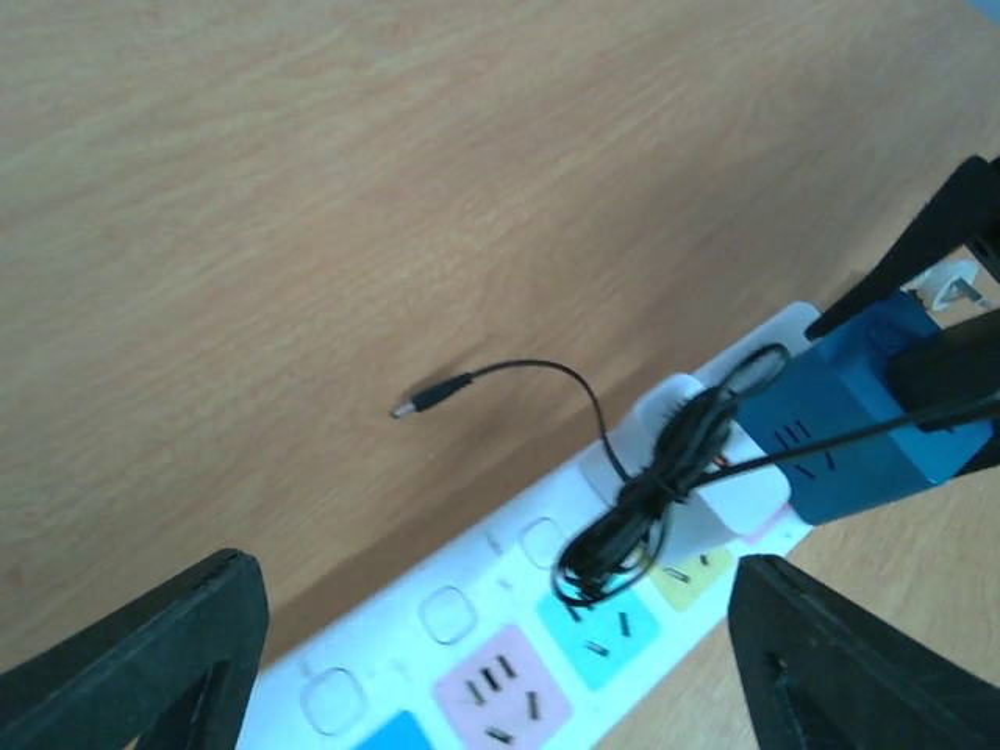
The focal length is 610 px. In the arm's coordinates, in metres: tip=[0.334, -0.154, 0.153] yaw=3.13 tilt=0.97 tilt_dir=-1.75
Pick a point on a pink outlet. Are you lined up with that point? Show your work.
Pink outlet: pixel (502, 702)
Spot straight below the gripper: (411, 645)
Offset right in the image ≈ 0.032 m
Offset up in the image ≈ -0.017 m
Image right, in the arm's axes = (cos(yaw), sin(yaw)) = (cos(3.13), sin(3.13)) = (-1.000, 0.012)
Image up, in the arm's axes = (-sin(yaw), cos(yaw)) = (-0.012, -1.000)
Move = offset right × image right + offset up × image up = 0.032 × (-1.000, 0.012) + (-0.017) × (-0.012, -1.000) = (-0.032, 0.017) m
Target = tip + move = (0.334, -0.154) + (-0.032, 0.017) = (0.302, -0.137) m
Length of the move = √((-0.032)² + 0.017²) = 0.036 m
Lined up (within 0.02 m)? 0.036 ≥ 0.02, so no
